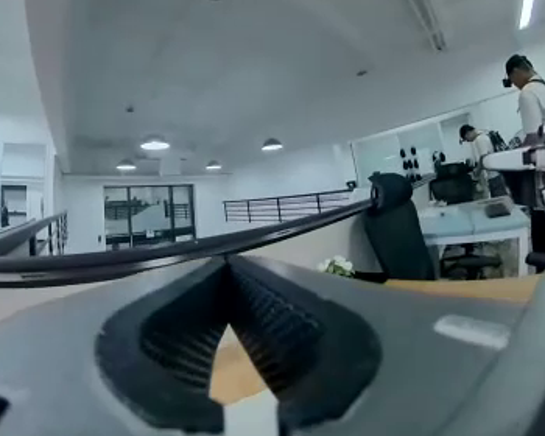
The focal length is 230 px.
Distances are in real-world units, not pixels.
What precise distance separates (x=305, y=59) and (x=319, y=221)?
4.006 meters

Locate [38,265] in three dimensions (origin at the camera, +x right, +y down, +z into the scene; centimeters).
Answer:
(-46.2, 13.8, 35.5)

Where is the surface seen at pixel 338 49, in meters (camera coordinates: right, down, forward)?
(1.336, -2.895, 3.503)

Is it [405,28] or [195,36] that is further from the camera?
[405,28]

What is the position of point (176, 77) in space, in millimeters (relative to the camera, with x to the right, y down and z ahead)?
(-1667, -2465, 3405)

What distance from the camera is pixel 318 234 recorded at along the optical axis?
886 millimetres

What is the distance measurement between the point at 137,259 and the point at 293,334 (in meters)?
0.518

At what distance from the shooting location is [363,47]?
11.697 ft

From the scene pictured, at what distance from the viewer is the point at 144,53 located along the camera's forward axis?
2568 mm

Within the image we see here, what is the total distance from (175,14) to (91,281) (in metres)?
3.229

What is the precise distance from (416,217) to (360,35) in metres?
3.637

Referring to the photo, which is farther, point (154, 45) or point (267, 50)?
point (267, 50)

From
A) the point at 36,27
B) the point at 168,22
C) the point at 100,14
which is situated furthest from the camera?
the point at 168,22

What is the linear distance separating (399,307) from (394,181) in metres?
1.263

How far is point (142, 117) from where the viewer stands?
4.460 m

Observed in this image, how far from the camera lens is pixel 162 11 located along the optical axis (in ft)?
6.277

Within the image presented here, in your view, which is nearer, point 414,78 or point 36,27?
point 36,27

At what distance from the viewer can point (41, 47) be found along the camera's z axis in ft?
2.538

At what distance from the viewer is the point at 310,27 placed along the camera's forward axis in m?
2.831

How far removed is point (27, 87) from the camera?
242.9cm

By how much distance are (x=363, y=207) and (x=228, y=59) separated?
138.96 inches

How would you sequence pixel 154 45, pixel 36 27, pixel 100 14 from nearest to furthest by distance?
pixel 36 27 < pixel 100 14 < pixel 154 45

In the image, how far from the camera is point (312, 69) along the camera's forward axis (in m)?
4.058
